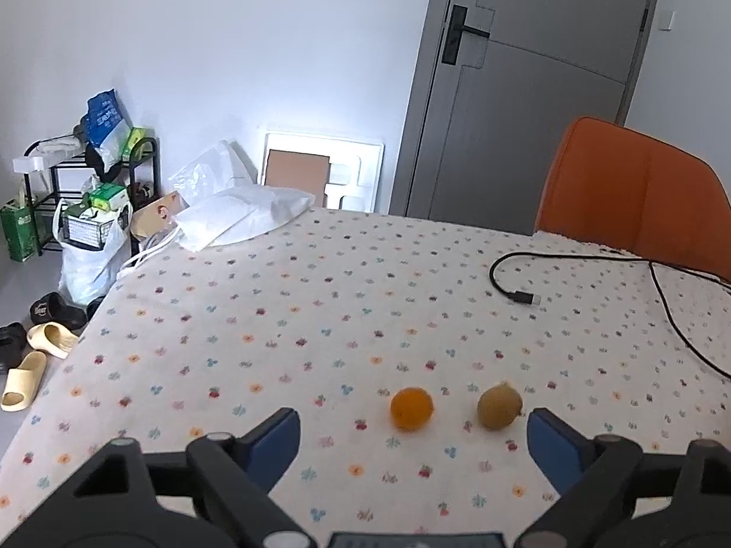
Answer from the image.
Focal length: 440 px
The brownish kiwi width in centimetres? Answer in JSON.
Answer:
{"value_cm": 3}
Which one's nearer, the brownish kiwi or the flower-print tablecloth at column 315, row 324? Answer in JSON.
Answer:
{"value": "brownish kiwi"}
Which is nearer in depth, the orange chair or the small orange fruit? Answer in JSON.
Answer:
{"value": "small orange fruit"}
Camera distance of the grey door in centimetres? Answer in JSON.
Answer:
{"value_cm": 146}
